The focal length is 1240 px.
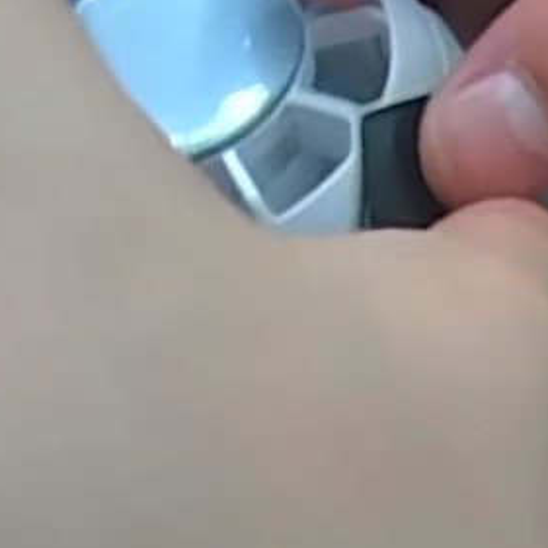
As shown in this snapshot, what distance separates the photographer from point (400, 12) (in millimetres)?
131

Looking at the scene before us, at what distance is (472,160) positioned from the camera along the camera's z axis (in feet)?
0.395

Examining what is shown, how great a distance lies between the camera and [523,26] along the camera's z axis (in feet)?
0.391

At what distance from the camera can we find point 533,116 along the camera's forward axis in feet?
0.387

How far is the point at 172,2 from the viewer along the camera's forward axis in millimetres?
134

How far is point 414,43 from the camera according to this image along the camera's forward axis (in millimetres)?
131

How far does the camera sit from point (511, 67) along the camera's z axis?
0.119 meters
